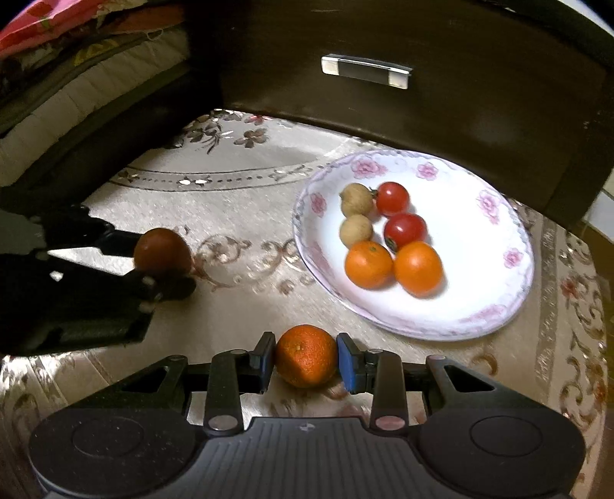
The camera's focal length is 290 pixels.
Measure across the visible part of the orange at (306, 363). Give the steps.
Physical span ≈ 3.1 cm
Edges: (306, 324), (306, 389)
Span in the image = 389 − 324 = 65 px
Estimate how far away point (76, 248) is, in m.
0.22
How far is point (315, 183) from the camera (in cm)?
21.5
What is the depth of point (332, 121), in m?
0.30
